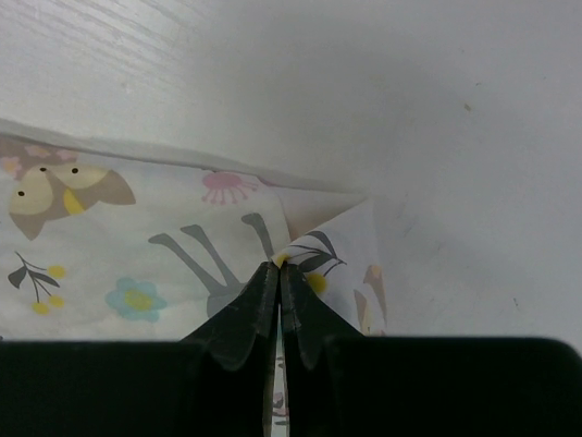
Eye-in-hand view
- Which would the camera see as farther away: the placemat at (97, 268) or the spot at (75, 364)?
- The placemat at (97, 268), by depth.
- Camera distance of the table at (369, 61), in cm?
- Its depth is about 19cm.
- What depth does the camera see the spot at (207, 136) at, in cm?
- About 18cm from the camera.
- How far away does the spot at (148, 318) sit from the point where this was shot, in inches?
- Roughly 8in from the viewpoint.
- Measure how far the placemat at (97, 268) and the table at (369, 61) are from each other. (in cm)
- Roughly 15cm.
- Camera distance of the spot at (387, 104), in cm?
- I'd estimate 19cm.
